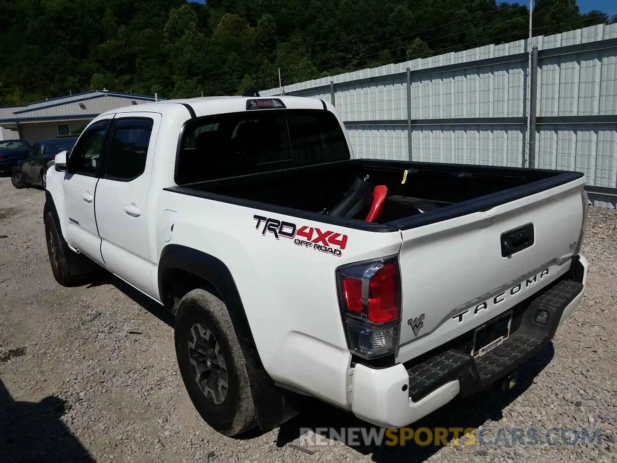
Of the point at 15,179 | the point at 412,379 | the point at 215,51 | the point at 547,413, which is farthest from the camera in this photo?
the point at 215,51

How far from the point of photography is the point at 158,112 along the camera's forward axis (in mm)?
3742

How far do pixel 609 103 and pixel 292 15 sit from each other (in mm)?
74270

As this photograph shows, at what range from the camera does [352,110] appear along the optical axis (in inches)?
483

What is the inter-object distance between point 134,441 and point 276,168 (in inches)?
89.2

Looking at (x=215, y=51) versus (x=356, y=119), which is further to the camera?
(x=215, y=51)

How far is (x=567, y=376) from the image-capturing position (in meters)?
3.59

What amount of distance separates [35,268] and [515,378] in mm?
6519

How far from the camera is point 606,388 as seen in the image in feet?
11.2

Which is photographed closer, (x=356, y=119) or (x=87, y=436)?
(x=87, y=436)

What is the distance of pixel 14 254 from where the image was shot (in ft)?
26.8

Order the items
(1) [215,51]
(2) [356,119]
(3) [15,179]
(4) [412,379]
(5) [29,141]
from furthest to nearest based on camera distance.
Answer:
(1) [215,51] → (5) [29,141] → (3) [15,179] → (2) [356,119] → (4) [412,379]

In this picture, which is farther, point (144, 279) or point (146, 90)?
point (146, 90)

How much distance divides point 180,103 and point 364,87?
8.49 meters

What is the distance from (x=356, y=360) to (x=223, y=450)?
134cm

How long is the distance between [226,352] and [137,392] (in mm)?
1335

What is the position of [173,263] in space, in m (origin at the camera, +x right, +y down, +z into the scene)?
(-0.85, 0.20, 3.21)

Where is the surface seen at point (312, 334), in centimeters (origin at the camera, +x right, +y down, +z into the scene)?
(2, 47, 231)

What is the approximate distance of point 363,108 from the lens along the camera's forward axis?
1184cm

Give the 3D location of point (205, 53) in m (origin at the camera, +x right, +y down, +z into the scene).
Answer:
(-15.41, -26.59, 76.00)

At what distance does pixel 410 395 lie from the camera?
2205 mm

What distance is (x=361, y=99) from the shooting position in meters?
11.8

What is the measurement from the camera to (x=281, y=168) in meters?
4.25
